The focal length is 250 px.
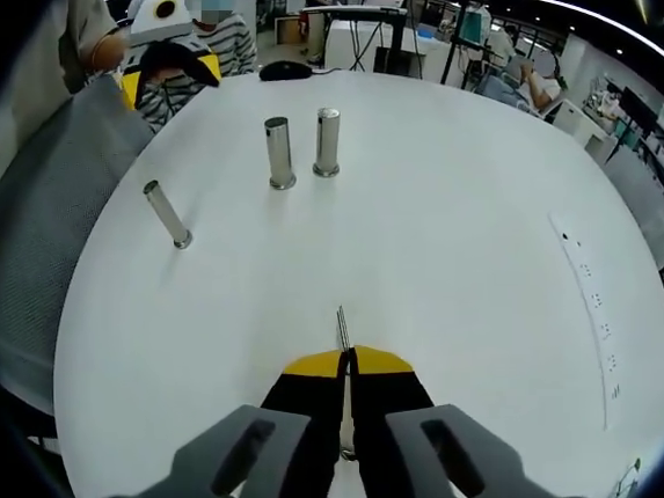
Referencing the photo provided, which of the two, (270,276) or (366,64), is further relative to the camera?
(366,64)

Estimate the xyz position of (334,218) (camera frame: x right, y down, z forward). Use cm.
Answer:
(0.2, -2.5, 20.1)

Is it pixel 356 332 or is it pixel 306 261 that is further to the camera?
pixel 306 261

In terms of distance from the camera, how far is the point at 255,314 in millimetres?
153

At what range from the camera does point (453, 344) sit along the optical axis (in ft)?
0.47

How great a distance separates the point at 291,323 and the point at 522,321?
7.19 inches

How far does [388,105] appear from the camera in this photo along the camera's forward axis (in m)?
0.34

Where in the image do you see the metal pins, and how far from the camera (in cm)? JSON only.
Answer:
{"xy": [278, 152], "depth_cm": 18.8}

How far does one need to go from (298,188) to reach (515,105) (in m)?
2.07

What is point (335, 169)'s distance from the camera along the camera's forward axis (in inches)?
9.07

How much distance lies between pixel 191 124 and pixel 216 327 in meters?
0.33

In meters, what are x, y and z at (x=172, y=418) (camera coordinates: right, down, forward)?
(-0.105, 0.112, 0.105)

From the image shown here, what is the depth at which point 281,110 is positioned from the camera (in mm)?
318

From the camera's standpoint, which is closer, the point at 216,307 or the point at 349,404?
the point at 349,404

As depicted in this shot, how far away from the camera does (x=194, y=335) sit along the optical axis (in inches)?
5.52

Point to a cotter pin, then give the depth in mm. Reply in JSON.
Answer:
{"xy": [341, 323], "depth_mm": 151}

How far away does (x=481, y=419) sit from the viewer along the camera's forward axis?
111mm

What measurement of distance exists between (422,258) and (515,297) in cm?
9.4

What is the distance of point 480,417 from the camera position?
0.11 m
